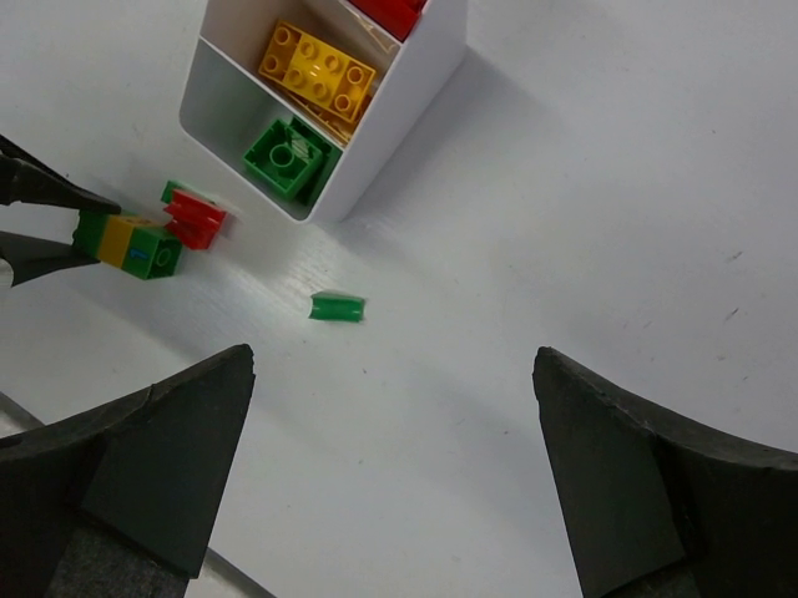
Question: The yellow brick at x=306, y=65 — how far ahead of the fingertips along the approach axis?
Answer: About 7.7 in, forward only.

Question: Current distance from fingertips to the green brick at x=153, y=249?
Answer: roughly 9.5 in

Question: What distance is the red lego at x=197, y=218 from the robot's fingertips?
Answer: Approximately 9.2 in.

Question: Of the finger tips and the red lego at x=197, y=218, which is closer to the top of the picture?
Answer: The red lego at x=197, y=218 is nearer the top of the picture than the finger tips.

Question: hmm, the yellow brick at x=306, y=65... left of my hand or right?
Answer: That's left.

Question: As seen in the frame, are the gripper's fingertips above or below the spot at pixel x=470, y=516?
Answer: In the frame, the gripper's fingertips are above the spot at pixel x=470, y=516.

